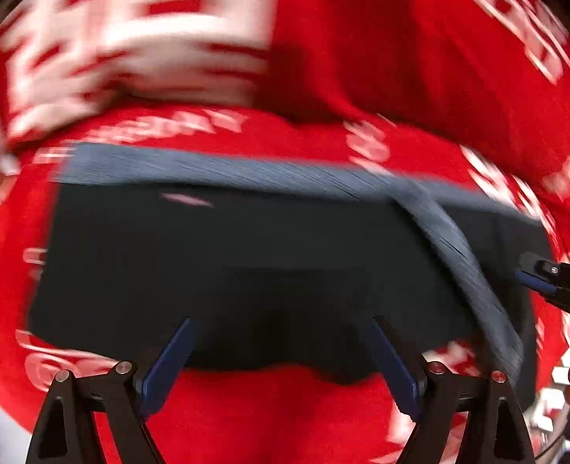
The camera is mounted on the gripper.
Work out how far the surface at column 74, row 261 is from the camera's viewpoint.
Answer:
The depth is 160 mm.
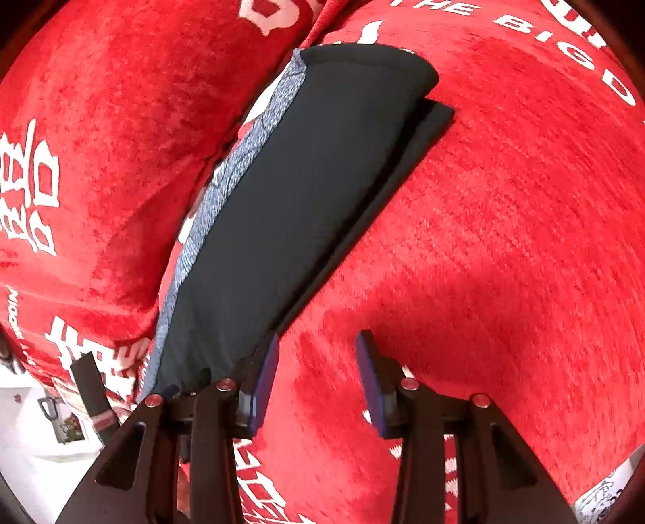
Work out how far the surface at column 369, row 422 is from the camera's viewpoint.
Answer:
The depth is 120 mm.
